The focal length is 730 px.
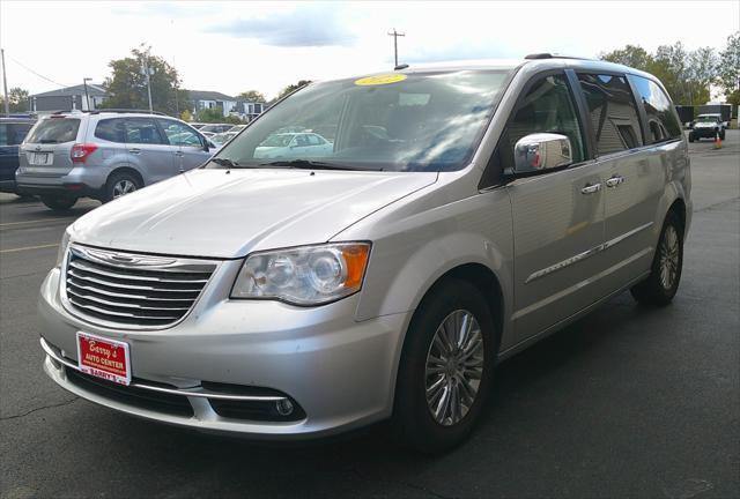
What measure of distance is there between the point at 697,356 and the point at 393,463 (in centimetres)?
240

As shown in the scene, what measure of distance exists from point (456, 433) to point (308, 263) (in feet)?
3.56

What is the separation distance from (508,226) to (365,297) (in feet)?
3.45

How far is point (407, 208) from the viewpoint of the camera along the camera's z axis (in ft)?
9.76

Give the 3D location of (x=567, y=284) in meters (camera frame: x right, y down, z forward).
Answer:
(1.08, 0.19, 4.02)

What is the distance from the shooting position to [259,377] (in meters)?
2.60

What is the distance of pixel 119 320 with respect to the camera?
2832 mm

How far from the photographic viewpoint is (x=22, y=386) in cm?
408

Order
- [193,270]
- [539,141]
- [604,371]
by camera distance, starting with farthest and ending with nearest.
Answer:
[604,371], [539,141], [193,270]

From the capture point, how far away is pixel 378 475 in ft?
9.94

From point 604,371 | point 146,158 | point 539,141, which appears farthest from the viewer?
point 146,158

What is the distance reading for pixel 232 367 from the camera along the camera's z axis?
2.61m

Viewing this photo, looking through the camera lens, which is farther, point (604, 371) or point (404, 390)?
point (604, 371)

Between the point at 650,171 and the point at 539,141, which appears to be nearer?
the point at 539,141

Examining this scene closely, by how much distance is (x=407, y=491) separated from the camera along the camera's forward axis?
289 cm

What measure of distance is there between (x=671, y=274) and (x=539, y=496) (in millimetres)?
3358

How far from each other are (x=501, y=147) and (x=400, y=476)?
5.25 ft

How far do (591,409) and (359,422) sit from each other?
1.52m

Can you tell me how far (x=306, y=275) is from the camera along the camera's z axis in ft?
8.85

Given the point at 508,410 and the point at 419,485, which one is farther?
the point at 508,410

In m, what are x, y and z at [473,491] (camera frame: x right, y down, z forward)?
(0.41, 0.96, 2.88)

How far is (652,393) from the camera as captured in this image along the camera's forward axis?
12.9 feet

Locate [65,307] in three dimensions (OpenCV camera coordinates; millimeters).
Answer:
(-1282, 246, 3072)
